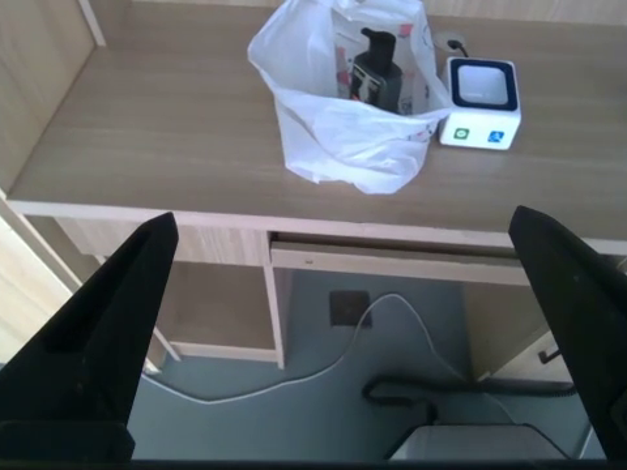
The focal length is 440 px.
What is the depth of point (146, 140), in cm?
58.1
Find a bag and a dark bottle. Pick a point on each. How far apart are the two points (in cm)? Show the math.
Bag: at (358, 144), depth ~ 47.9 cm
Dark bottle: at (375, 72), depth ~ 50.7 cm
Gap across the image ~ 9.4 cm
Depth gap = 50.7 - 47.9 = 2.8 cm
Total distance = sqrt(gap across the image**2 + depth gap**2) = sqrt(9.4**2 + 2.8**2) = 9.8 cm
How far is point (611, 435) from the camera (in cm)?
8.7
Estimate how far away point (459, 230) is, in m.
0.500
